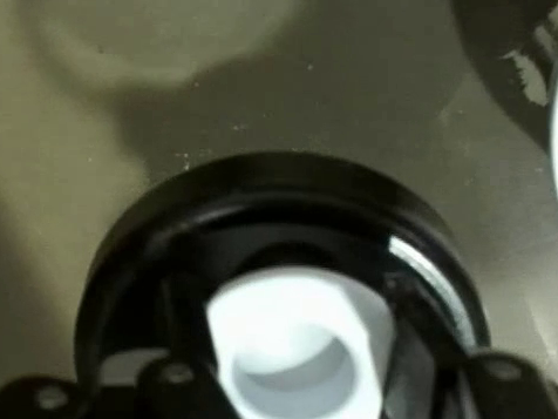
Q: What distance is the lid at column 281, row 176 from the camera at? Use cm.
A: 17.5 centimetres
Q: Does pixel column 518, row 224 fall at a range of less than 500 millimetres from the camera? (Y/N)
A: Y
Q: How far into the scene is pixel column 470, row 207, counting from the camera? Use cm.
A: 35.0 centimetres
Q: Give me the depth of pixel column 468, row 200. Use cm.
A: 34.9 centimetres
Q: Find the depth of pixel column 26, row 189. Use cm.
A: 38.5 centimetres
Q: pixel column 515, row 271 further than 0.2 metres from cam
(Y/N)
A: Y
